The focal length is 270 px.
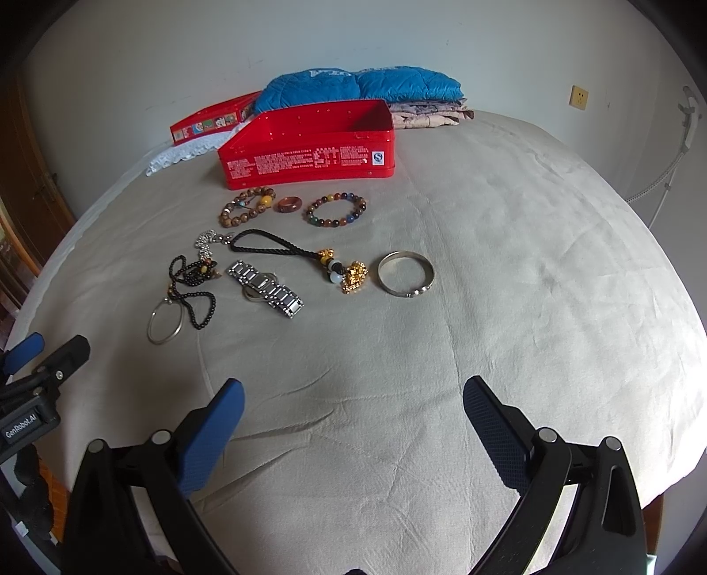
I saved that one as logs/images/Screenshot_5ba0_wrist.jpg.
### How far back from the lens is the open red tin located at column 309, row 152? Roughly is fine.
~314 millimeters

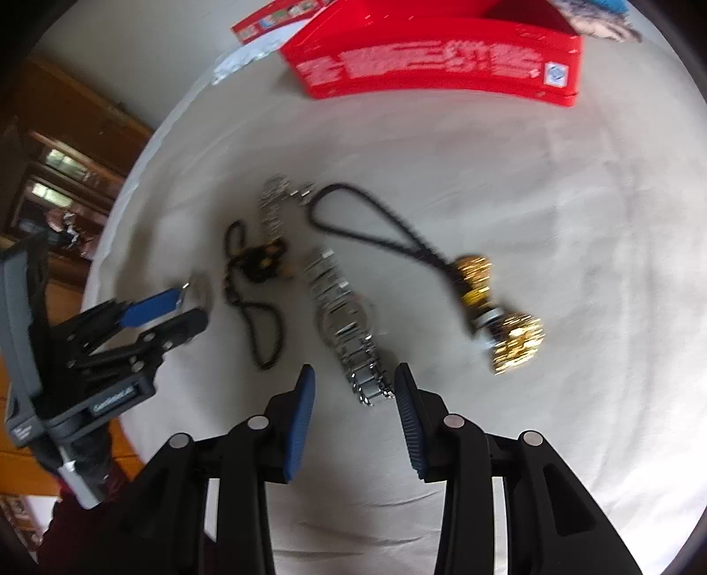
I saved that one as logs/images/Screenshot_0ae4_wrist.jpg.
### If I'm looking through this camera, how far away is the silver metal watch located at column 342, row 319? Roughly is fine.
~138 millimeters

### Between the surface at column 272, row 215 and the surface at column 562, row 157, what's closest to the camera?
the surface at column 562, row 157

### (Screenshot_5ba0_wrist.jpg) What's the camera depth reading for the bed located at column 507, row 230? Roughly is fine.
~262 millimeters

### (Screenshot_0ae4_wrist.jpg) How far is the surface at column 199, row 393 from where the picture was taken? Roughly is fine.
~177 millimeters

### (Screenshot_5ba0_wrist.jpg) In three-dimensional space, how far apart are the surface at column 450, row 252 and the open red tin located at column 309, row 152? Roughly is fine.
~222 millimeters

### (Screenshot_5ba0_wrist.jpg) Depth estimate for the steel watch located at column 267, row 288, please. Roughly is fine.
~217 millimeters

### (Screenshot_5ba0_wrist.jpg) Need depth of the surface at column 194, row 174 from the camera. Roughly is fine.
~428 millimeters

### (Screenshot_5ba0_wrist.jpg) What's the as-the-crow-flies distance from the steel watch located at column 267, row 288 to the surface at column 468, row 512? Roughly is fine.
~221 millimeters

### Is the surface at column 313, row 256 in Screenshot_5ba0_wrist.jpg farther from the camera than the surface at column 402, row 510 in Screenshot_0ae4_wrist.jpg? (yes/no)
yes

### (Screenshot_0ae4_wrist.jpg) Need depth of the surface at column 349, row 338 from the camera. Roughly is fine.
~134 millimeters

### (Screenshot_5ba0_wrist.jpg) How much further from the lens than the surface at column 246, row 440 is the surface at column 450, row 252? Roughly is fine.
~93 millimeters

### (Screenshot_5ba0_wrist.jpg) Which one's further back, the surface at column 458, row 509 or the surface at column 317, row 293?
the surface at column 317, row 293

